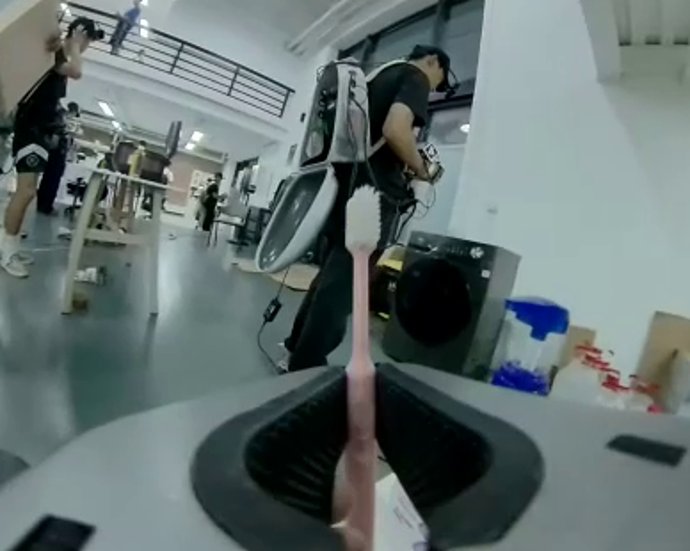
depth of the spot at pixel (x=381, y=313)
Report lengths in metres. No need to be exact.
2.5
Can you tell how far the spot at pixel (x=178, y=86) is from the camera (metres)? No need to be exact.
3.8
Tell me the distance between the pink toothbrush located at (x=358, y=363) and the spot at pixel (x=381, y=313). Report lengths in metres. No need to be exact.
2.4
how about the pink toothbrush located at (x=358, y=363), is it farther than 0.058 m from the camera
Write 1 for yes and 0 for no.
1
Distance between the spot at pixel (x=178, y=86) and the spot at pixel (x=440, y=137) please
Report lengths in metres. No need to be exact.
4.8
Checking: how far is the spot at pixel (x=498, y=258) from my camera right now (metres)? No need to be exact.
1.3
